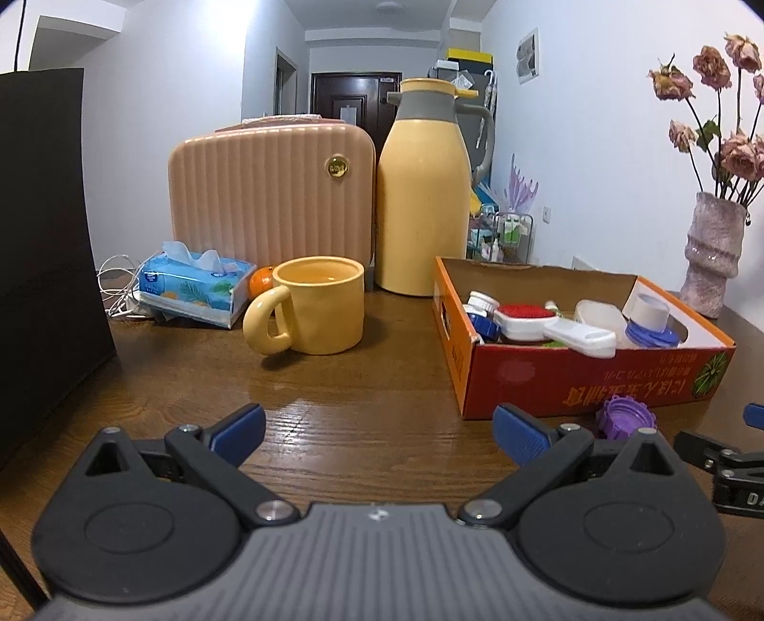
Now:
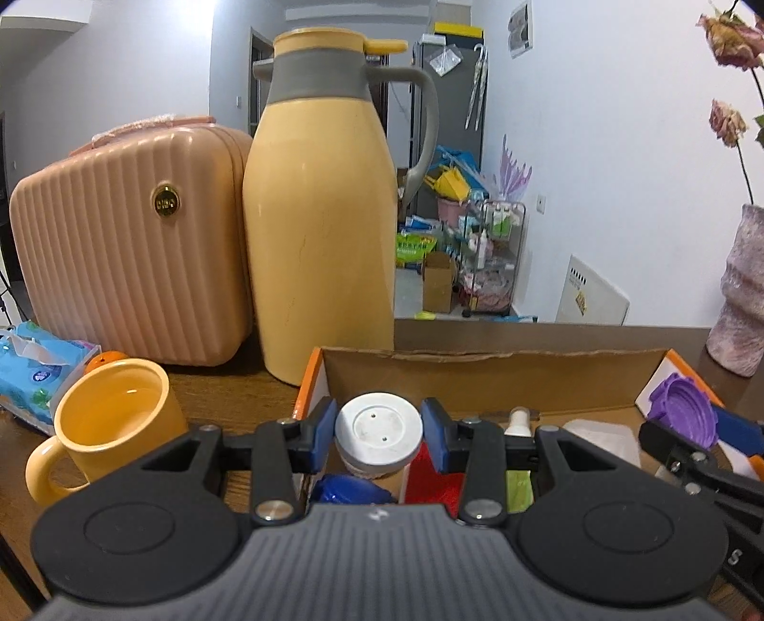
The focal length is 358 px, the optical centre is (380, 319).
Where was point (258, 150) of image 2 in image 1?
[390, 145]
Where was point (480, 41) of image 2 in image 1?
[490, 66]
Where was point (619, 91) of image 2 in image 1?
[612, 114]
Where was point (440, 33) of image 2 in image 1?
[453, 59]
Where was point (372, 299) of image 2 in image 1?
[457, 240]
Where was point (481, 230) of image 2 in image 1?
[493, 240]
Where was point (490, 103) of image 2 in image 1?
[499, 124]
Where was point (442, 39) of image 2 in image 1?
[455, 65]
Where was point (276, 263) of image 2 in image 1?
[405, 212]
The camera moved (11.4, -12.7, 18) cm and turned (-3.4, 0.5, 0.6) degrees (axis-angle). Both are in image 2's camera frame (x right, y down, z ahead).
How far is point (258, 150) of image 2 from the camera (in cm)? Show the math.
Same point in image 1: (390, 145)
Lens distortion: too large to triangulate
Depth ≈ 25.3 cm
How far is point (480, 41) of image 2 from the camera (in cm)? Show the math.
Same point in image 1: (490, 66)
Lens distortion: too large to triangulate
Depth ≈ 214.6 cm
